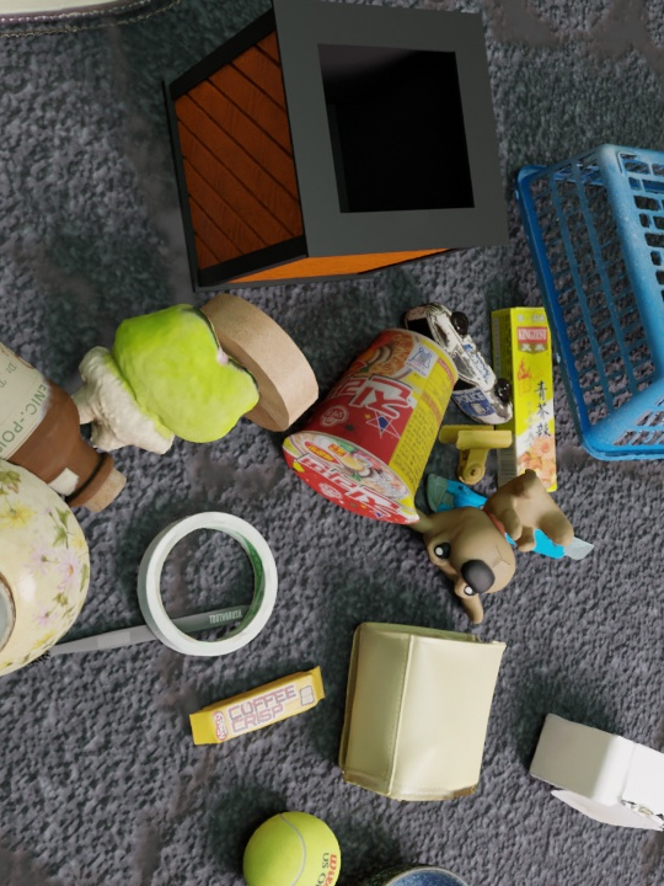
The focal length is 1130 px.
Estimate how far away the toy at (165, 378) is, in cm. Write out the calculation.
Edge pixels: (72, 394), (259, 394)
True span ≈ 11.6 cm
Span in pixels = 259 - 72 = 187 px
Depth = focal length · true span / span in pixels = 1130 · 11.6 / 187 = 70.1 cm
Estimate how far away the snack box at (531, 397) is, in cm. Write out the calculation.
Edge pixels: (539, 307), (547, 490)
True span ≈ 14.7 cm
Span in pixels = √((547 - 539)² + (490 - 307)²) = 183 px
Depth = focal length · true span / span in pixels = 1130 · 14.7 / 183 = 90.8 cm
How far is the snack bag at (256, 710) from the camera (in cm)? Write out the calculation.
Edge pixels: (191, 732), (322, 683)
True span ≈ 9.7 cm
Span in pixels = √((322 - 191)² + (732 - 683)²) = 140 px
Depth = focal length · true span / span in pixels = 1130 · 9.7 / 140 = 78.3 cm
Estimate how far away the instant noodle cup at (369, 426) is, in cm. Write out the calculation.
Edge pixels: (403, 328), (352, 512)
True span ≈ 13.5 cm
Span in pixels = √((403 - 352)² + (512 - 328)²) = 191 px
Depth = focal length · true span / span in pixels = 1130 · 13.5 / 191 = 79.9 cm
